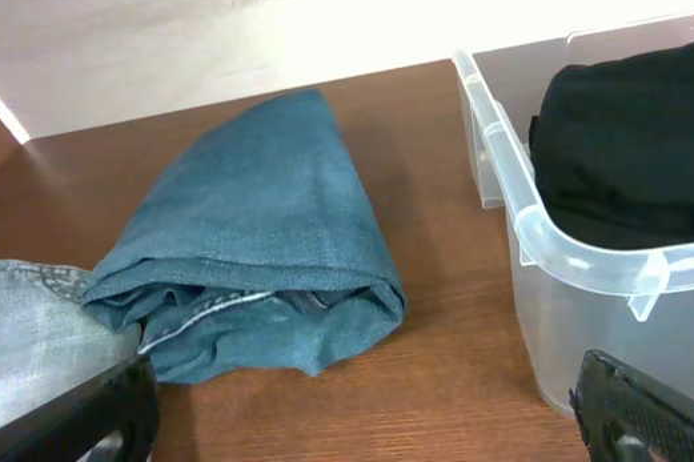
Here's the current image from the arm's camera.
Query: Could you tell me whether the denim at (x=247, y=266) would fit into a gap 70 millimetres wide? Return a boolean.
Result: False
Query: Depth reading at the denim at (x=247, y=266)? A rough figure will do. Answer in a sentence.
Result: The range from the camera to the denim at (x=247, y=266) is 248 millimetres.
